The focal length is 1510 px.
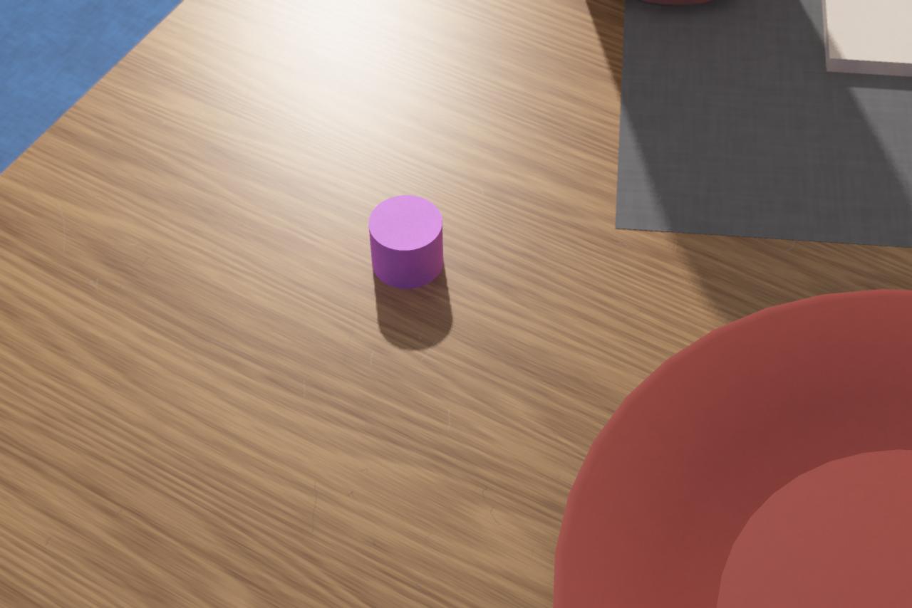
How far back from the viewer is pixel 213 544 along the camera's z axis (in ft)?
1.485

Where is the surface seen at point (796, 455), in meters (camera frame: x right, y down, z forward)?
(0.104, 0.046, 0.463)

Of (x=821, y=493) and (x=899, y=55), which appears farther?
(x=899, y=55)

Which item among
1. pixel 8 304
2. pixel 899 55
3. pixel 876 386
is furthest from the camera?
pixel 899 55

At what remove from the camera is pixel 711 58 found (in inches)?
22.87

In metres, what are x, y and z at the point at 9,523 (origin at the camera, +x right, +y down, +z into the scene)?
(-0.135, 0.067, 0.458)

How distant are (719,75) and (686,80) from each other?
13mm

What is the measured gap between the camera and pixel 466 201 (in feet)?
1.762

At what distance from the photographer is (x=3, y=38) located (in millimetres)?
1638

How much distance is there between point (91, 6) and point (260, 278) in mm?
1242

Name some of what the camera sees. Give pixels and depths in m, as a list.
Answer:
- cylinder [406,241]: 0.499 m

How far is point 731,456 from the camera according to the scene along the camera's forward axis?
0.458m

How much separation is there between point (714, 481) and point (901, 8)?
9.24 inches

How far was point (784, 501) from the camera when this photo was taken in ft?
1.492

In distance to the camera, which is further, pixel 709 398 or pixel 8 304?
pixel 8 304

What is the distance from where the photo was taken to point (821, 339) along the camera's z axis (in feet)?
1.554

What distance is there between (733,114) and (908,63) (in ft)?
0.231

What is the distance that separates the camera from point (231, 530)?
45.5 centimetres
